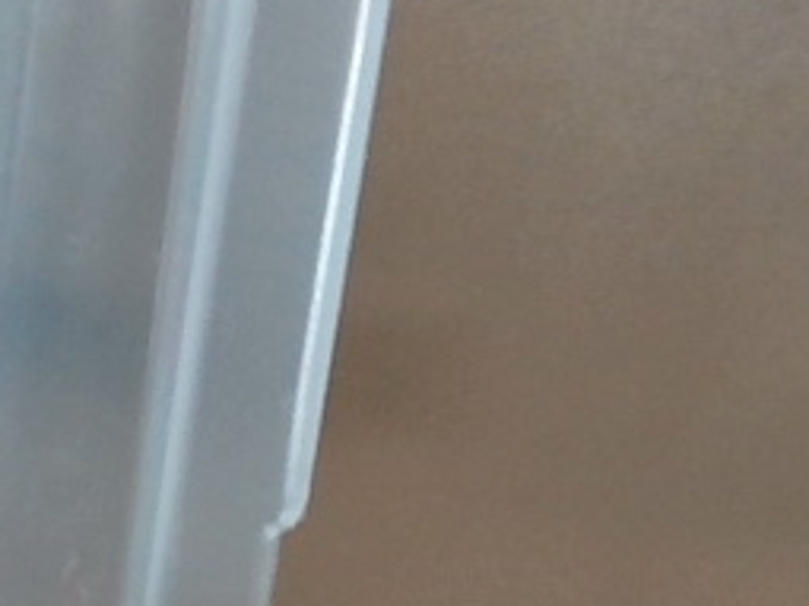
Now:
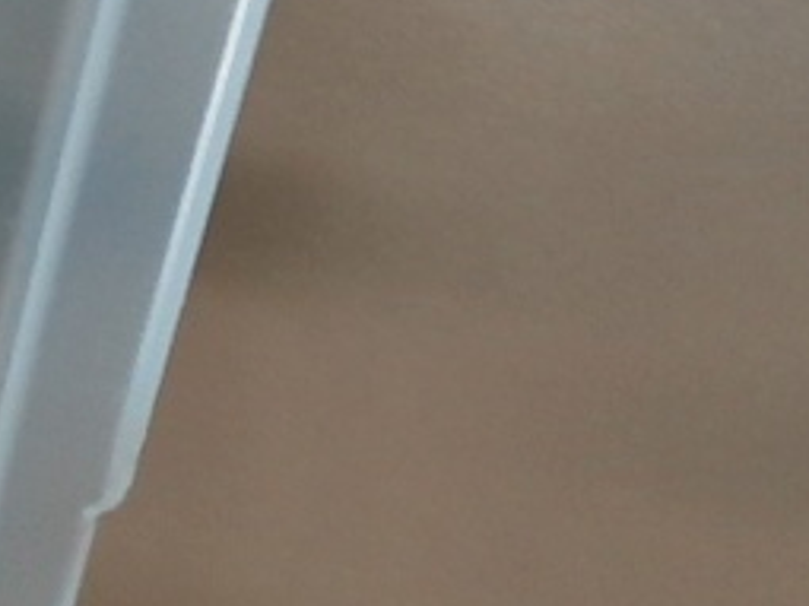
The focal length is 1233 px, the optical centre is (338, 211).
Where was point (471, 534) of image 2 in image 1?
out of view
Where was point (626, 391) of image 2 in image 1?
out of view
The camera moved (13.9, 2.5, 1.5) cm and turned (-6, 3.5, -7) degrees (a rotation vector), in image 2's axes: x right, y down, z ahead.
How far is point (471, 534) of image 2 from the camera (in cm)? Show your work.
Same point in image 1: out of view, so can't triangulate
Depth ≈ 34.8 cm
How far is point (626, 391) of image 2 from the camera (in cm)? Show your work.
Same point in image 1: out of view, so can't triangulate
Depth ≈ 33.8 cm
